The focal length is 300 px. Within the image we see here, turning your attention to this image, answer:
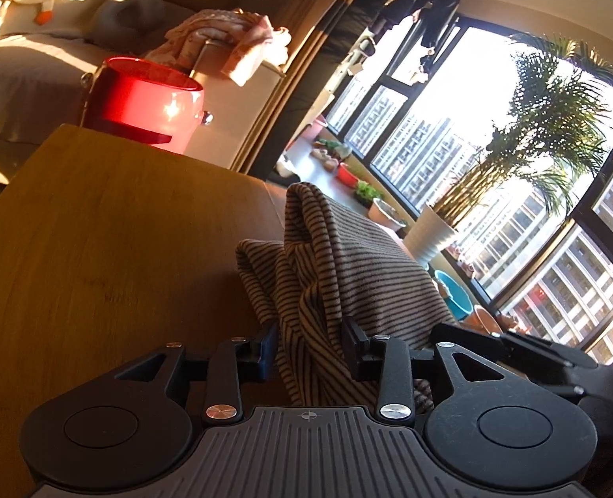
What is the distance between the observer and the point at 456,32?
2202 millimetres

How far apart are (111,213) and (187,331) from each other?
0.363 feet

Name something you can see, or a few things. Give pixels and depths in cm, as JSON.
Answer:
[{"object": "garment", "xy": [327, 271], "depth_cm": 15.1}, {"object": "potted palm", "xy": [437, 235], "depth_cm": 180.9}]

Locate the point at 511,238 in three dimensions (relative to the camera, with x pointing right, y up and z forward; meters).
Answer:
(1.486, 0.086, 1.772)

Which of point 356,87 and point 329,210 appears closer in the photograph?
point 329,210

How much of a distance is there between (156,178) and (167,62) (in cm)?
63.7

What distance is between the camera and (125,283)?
0.15 meters

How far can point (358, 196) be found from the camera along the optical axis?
2601mm

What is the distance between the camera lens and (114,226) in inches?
7.12

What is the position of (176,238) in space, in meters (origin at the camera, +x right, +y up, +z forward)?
(-0.099, 0.008, 0.210)

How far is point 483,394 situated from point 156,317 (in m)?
0.16

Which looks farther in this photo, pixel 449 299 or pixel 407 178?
pixel 407 178

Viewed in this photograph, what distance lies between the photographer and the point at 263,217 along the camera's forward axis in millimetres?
308

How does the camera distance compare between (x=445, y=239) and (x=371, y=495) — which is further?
(x=445, y=239)

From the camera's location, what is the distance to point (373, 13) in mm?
1069

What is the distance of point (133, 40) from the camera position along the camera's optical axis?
79.8 centimetres

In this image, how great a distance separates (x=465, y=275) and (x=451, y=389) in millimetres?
2202

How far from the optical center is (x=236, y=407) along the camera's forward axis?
63 mm
